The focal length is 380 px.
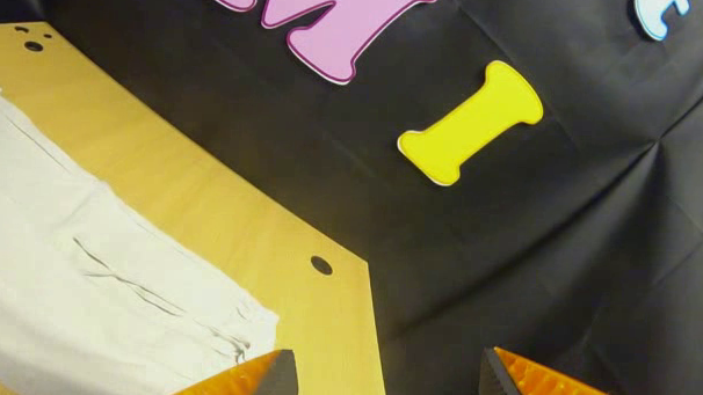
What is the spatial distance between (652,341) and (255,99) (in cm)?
104.5

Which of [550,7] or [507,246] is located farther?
[507,246]

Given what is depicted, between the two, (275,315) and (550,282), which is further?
(550,282)

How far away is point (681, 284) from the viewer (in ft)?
1.808

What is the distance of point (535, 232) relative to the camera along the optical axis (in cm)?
82.6

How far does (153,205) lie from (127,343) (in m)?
0.306

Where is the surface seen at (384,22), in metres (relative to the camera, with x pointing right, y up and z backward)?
(0.055, 0.379, -0.637)

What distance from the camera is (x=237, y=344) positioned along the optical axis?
44.7 centimetres

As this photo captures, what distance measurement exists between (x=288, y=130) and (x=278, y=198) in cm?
19.9

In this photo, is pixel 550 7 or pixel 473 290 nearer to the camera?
pixel 550 7

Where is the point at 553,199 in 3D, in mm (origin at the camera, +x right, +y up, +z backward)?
(474, -7, -783)

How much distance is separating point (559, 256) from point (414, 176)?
1.388 feet

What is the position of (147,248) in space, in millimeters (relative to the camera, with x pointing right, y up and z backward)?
(-300, -83, -483)

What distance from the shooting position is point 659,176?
2.213 ft

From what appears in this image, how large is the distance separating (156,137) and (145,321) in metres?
0.514

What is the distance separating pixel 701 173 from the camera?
0.594m

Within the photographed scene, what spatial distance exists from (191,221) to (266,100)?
1.073ft

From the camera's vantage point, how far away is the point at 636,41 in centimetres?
58.8

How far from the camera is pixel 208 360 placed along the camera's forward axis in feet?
1.285

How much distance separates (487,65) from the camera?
663 mm

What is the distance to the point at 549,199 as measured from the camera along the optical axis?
0.786 meters
